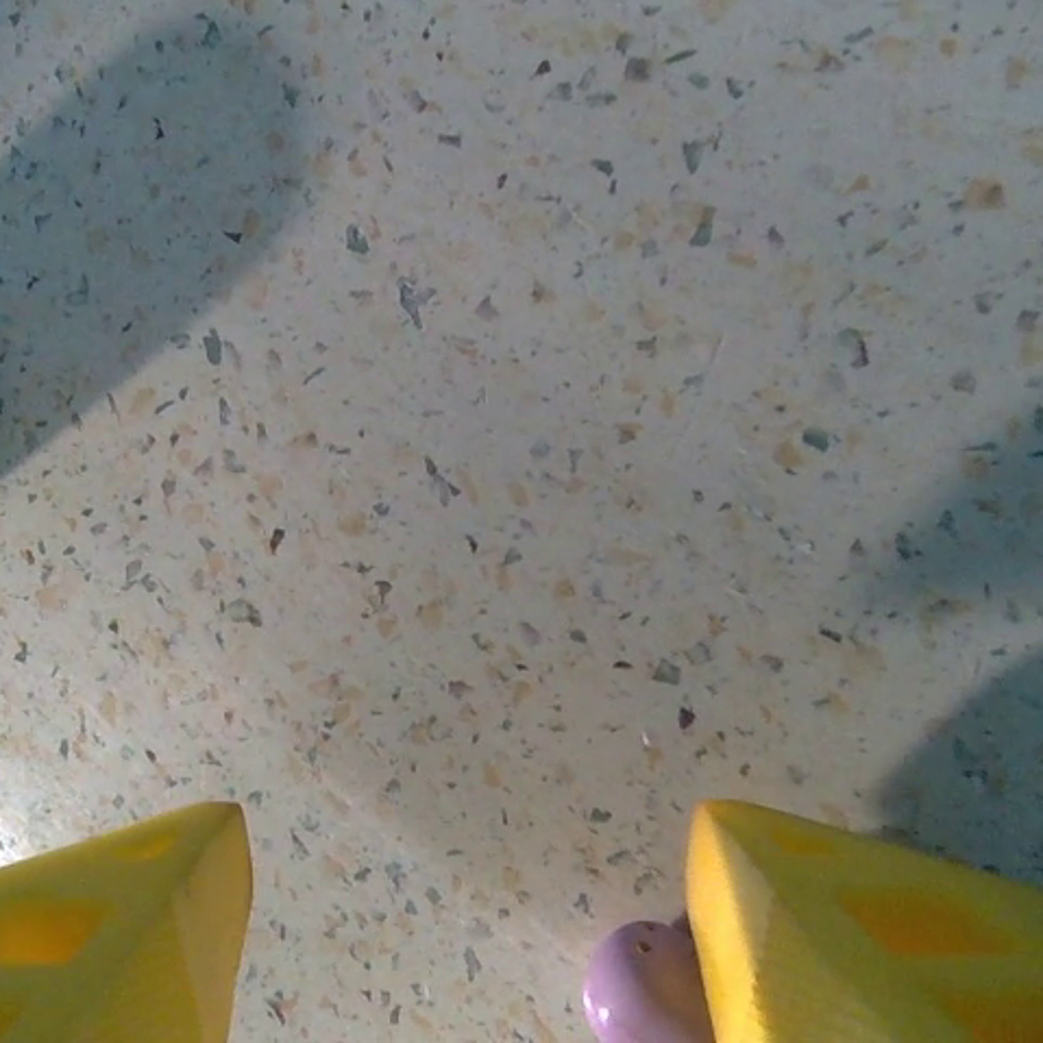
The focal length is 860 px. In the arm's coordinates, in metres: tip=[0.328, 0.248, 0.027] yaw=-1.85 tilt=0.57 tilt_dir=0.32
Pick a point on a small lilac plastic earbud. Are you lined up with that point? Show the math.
Small lilac plastic earbud: at (641, 994)
Going straight down, the gripper lands at: (511, 799)
Gap right in the picture: about 0.018 m
Gap up in the picture: about -0.018 m
Picture right, in the arm's axes = (cos(yaw), sin(yaw)) = (cos(-1.85), sin(-1.85)) = (-0.276, -0.961)
Picture up, in the arm's axes = (-sin(yaw), cos(yaw)) = (0.961, -0.276)
Move = gap right * picture right + gap up * picture up = 0.018 * (-0.276, -0.961) + (-0.018) * (0.961, -0.276) = (-0.022, -0.012) m
New position = tip + move = (0.328, 0.248) + (-0.022, -0.012) = (0.306, 0.236) m
Distance to move = sqrt((-0.022)^2 + (-0.012)^2) = 0.025 m
Lined up (within 0.02 m)? 0.025 >= 0.02, so no
